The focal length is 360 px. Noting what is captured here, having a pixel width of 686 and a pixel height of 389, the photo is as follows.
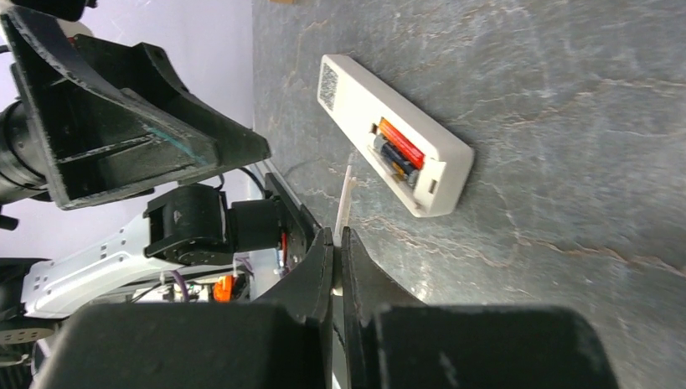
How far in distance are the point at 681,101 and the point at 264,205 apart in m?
0.393

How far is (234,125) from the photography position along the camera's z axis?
230mm

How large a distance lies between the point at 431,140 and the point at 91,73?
0.567 feet

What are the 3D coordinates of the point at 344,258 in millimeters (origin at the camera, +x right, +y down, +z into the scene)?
(1, 19, 106)

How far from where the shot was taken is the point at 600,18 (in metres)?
0.105

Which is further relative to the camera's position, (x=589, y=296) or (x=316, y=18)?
(x=316, y=18)

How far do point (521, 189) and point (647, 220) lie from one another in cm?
4.2

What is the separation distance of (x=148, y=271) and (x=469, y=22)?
399mm

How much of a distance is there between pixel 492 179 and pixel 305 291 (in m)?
0.100

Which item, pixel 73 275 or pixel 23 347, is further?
pixel 23 347

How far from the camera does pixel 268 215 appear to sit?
43.1 centimetres

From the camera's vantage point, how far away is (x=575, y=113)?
0.375ft

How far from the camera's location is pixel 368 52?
236 mm

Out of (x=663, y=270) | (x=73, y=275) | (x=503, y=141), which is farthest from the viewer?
(x=73, y=275)

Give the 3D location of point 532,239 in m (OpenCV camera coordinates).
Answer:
(0.070, 0.017, 0.133)

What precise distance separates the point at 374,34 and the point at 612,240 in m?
0.175

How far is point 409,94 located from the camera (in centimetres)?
19.7

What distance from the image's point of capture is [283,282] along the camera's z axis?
90 mm

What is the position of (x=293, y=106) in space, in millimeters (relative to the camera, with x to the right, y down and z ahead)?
(-55, -98, 407)

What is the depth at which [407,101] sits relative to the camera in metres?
0.191

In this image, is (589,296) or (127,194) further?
(127,194)

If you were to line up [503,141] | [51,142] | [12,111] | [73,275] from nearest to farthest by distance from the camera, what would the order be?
[503,141] → [51,142] → [12,111] → [73,275]

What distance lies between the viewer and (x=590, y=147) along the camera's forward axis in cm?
11.1
